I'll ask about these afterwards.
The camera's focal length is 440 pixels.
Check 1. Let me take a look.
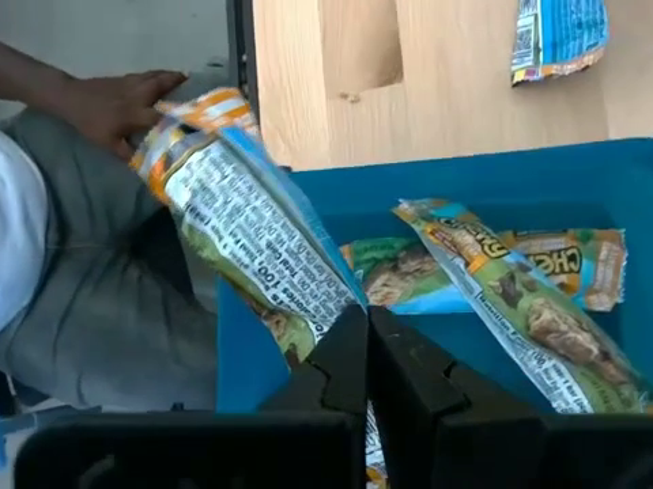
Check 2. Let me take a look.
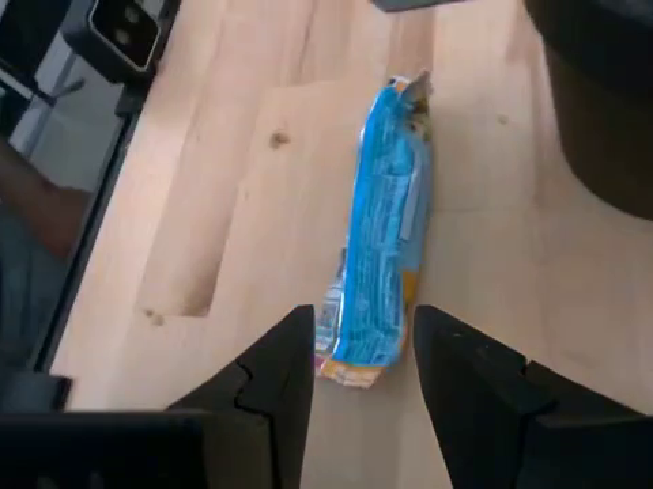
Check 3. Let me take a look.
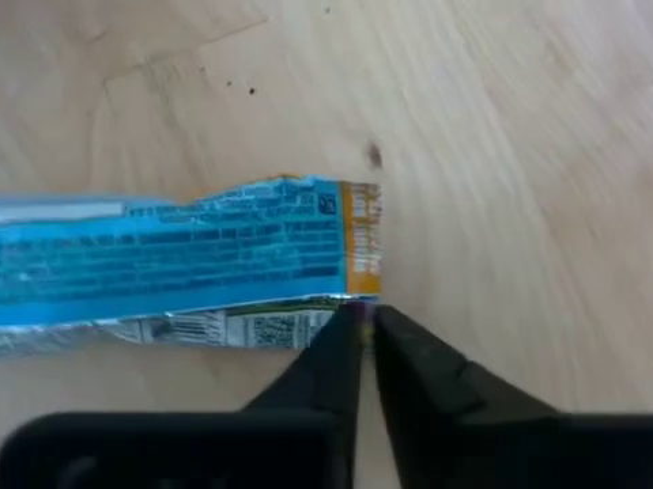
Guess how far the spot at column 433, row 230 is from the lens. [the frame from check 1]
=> 192 mm.
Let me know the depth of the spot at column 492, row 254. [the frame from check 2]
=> 167 mm.
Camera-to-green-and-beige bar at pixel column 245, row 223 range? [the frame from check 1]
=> 111 mm.
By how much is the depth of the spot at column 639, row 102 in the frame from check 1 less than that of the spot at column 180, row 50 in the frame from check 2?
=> 96 mm.
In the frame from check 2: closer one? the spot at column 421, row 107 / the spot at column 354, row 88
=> The spot at column 421, row 107.
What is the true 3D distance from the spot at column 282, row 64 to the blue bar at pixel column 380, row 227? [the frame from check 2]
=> 142 mm.
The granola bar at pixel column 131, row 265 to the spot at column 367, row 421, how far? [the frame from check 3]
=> 66 mm.
